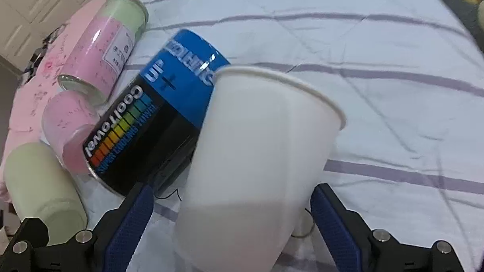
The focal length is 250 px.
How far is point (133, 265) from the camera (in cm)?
15.0
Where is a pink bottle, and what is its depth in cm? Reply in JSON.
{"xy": [94, 65], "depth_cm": 22.3}
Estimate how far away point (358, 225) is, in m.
0.076
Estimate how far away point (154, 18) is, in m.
0.298
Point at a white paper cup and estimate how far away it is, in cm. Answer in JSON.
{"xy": [269, 129], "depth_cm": 9.3}
